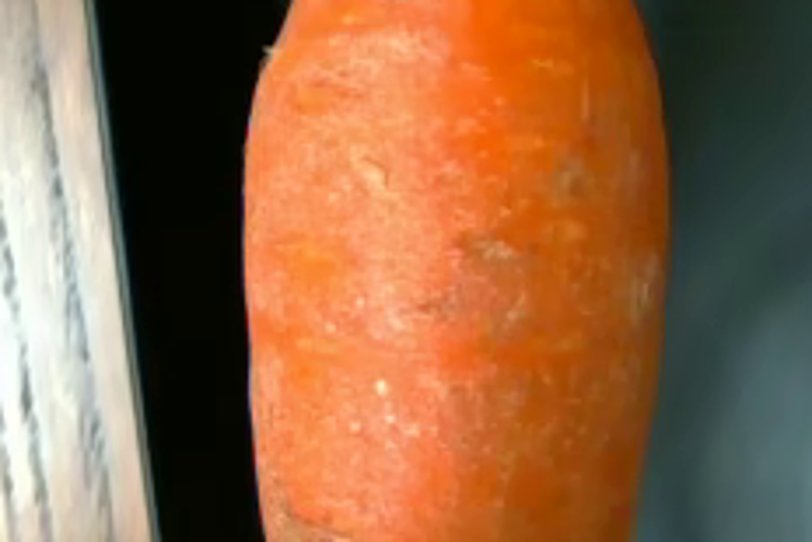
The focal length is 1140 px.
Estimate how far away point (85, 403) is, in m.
0.15
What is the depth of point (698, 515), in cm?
14.7
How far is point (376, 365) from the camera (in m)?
0.07
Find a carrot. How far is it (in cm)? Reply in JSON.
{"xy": [453, 138], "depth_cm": 7.0}
